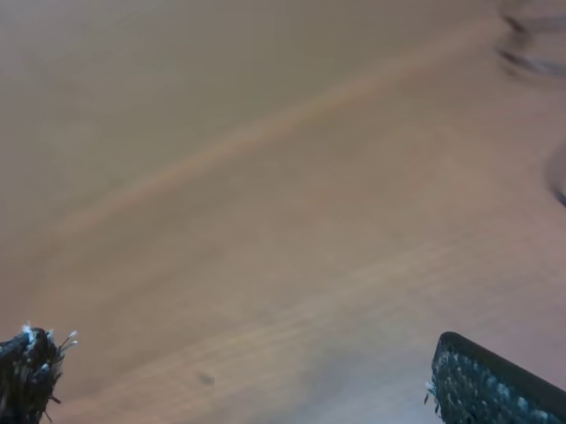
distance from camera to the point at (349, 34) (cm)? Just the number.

56.7

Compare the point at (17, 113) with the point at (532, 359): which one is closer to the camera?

point at (532, 359)

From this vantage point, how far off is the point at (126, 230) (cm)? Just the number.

49.4

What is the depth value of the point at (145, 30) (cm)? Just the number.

50.0

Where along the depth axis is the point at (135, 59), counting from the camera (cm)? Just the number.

51.6

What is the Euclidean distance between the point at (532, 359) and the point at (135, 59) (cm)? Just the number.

54.0

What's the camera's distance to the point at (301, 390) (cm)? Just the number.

24.9

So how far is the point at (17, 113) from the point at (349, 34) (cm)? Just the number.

49.6

